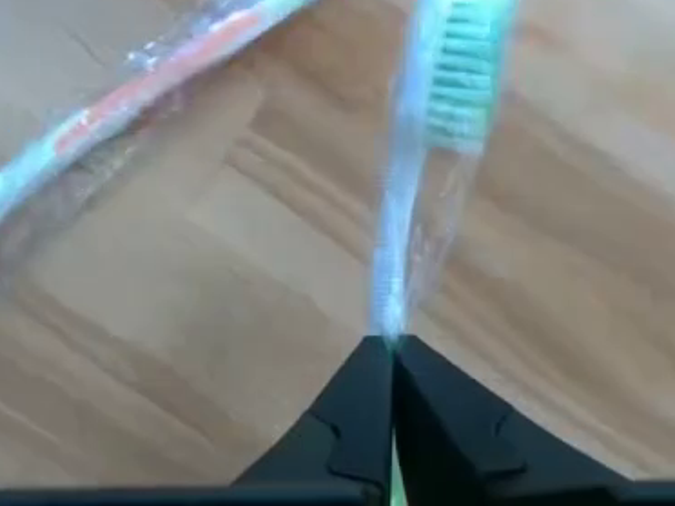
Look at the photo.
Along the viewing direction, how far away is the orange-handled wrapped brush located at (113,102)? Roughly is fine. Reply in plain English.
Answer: As far as I can tell, the orange-handled wrapped brush located at (113,102) is 15 centimetres from the camera.
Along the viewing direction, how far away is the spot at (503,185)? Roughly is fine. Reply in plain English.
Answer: As far as I can tell, the spot at (503,185) is 16 centimetres from the camera.
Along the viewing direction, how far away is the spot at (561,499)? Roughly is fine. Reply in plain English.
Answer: As far as I can tell, the spot at (561,499) is 4 centimetres from the camera.
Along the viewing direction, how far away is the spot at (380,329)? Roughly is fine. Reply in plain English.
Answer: As far as I can tell, the spot at (380,329) is 15 centimetres from the camera.
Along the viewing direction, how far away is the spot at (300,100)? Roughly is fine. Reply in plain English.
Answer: As far as I can tell, the spot at (300,100) is 15 centimetres from the camera.
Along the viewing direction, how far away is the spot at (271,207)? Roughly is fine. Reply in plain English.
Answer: As far as I can tell, the spot at (271,207) is 15 centimetres from the camera.
